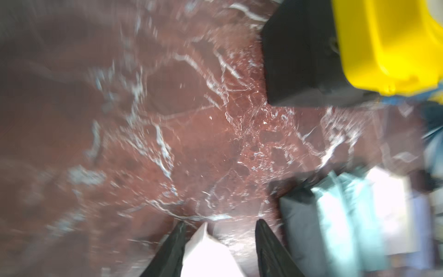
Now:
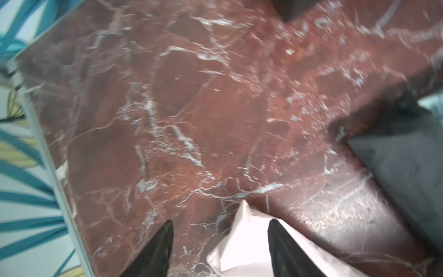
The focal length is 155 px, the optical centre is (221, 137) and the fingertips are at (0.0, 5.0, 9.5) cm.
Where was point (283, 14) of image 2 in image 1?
[269, 98]
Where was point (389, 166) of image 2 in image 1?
[294, 221]
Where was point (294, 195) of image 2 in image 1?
[235, 227]
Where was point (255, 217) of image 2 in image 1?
[210, 240]
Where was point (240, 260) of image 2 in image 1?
out of view
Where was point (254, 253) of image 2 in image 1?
out of view
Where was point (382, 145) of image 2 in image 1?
[296, 207]
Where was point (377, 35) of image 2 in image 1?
[302, 141]
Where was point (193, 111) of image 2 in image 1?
[183, 123]
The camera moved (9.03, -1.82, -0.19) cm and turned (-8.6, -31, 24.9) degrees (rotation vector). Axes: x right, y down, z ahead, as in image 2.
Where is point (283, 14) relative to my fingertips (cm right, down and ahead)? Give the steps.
Match in image 1: (269, 98)
Lens distortion: small
With the camera's turn undone = (269, 98) rotated by (8.6, 31, -24.9) degrees = (356, 3)
Shift in x = 356 - 283 = 73 px
Pixels from centre = 356 - 221 = 135 px
Depth = (focal length * move right - pixels from centre * move ahead) / shift = (155 * 9.03 - 135 * (-0.19)) / 73 = (1399.65 - (-25.65)) / 73 = 1425.3 / 73 = 19.5 cm
Right of the camera: about 7.9 cm
Down from the camera: about -14.5 cm
Offset = (right, down, depth) - fingertips = (7.9, -14.5, 19.5) - (0.0, 5.0, 9.5) = (7.9, -19.5, 10.0) cm
If I closed now, would that point be between the fingertips? no
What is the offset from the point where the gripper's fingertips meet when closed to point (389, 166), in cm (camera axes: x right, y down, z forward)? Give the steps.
Match in image 1: (294, 221)
Lens distortion: small
With the camera's turn undone = (294, 221) rotated by (8.6, 31, -24.9) degrees = (490, 154)
Shift in x = 490 - 389 = 101 px
Pixels from centre = 490 - 221 = 269 px
Depth = (focal length * move right - pixels from centre * move ahead) / shift = (155 * 9.03 - 269 * (-0.19)) / 101 = (1399.65 - (-51.11)) / 101 = 1450.76 / 101 = 14.4 cm
Right of the camera: about 15.7 cm
Down from the camera: about 2.5 cm
Offset = (right, down, depth) - fingertips = (15.7, 2.5, 14.4) - (0.0, 5.0, 9.5) = (15.7, -2.5, 4.9) cm
If I closed now, would that point be between the fingertips? no
